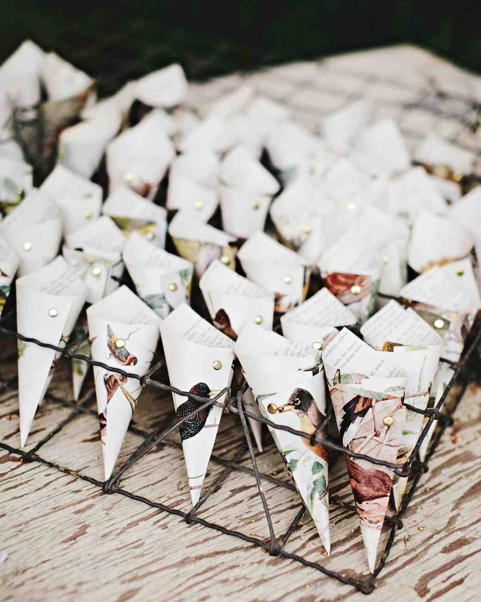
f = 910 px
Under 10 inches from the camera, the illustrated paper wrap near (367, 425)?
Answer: No.
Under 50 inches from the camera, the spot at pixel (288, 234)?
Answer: Yes.
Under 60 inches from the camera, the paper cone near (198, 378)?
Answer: Yes.
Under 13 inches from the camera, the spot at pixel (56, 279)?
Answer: No.
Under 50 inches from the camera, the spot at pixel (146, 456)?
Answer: Yes.
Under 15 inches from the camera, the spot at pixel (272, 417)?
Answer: No.
